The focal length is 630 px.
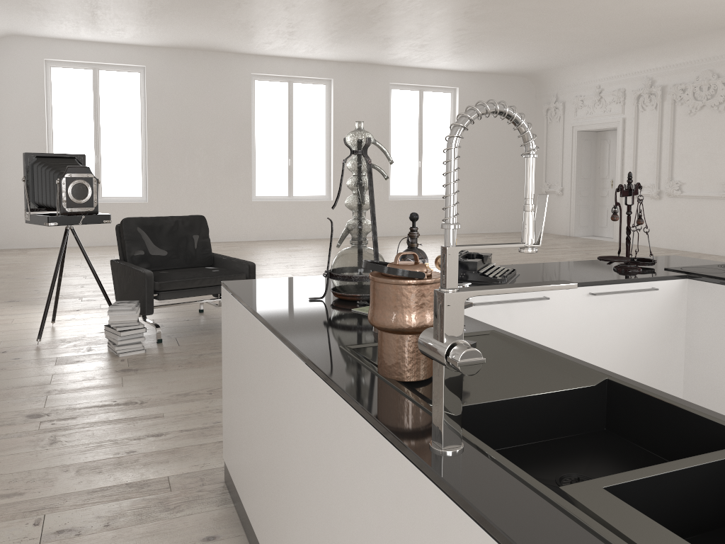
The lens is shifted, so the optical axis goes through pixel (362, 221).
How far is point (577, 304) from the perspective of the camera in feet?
8.91

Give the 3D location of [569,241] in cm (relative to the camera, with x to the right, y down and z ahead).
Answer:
(442, 41, 1336)

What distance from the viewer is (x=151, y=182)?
12233mm

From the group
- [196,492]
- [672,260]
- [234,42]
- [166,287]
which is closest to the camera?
[196,492]

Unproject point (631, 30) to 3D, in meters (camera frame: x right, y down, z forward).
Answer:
(4.52, -3.21, 10.53)

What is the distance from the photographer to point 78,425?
3.35 m

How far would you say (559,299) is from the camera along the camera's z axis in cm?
267

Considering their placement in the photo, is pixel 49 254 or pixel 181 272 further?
pixel 49 254

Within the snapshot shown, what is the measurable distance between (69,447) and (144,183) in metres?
9.83

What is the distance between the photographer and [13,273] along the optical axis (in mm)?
8491

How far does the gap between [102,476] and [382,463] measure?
7.05 ft

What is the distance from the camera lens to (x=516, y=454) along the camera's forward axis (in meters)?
1.28

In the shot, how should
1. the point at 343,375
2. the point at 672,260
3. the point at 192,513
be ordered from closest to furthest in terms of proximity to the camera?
1. the point at 343,375
2. the point at 192,513
3. the point at 672,260

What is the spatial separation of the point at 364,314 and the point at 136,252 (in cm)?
401

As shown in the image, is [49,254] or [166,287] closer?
[166,287]

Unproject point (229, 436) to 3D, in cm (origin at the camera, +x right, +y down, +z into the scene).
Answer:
(-55, 89, 258)

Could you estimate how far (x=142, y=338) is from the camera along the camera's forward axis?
4722 mm

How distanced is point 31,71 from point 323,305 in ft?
36.9

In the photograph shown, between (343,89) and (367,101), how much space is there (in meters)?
0.61

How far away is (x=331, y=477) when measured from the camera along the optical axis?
141 centimetres

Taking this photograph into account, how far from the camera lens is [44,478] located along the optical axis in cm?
276

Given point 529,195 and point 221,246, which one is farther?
point 221,246

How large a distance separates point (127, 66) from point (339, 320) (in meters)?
11.5
